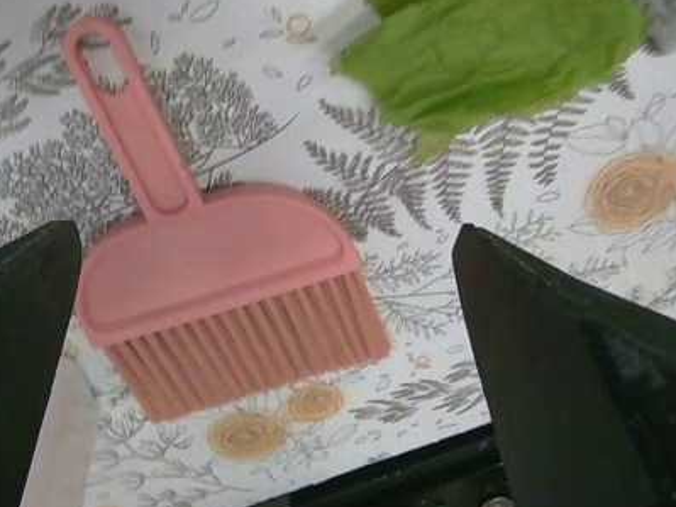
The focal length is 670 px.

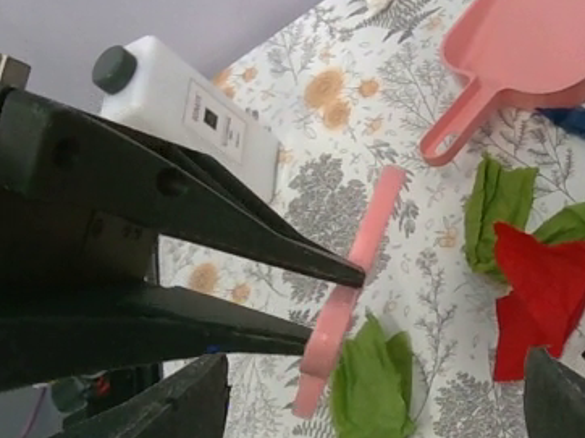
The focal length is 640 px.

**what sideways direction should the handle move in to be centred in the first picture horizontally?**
right

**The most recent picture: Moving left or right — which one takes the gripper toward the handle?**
right

